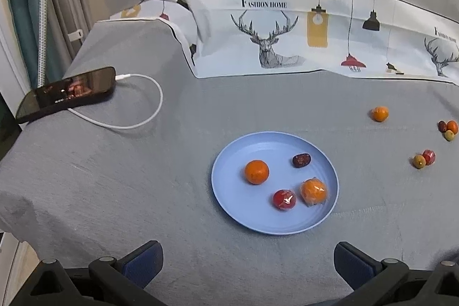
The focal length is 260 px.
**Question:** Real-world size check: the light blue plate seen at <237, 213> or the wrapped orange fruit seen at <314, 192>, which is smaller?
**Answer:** wrapped orange fruit

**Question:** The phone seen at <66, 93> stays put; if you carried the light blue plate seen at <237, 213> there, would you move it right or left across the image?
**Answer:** left

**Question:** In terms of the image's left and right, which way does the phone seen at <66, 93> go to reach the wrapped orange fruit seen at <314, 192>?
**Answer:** right

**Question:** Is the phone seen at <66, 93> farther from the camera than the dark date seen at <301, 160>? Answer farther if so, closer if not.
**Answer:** closer

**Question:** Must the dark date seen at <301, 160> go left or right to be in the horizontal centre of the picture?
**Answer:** left

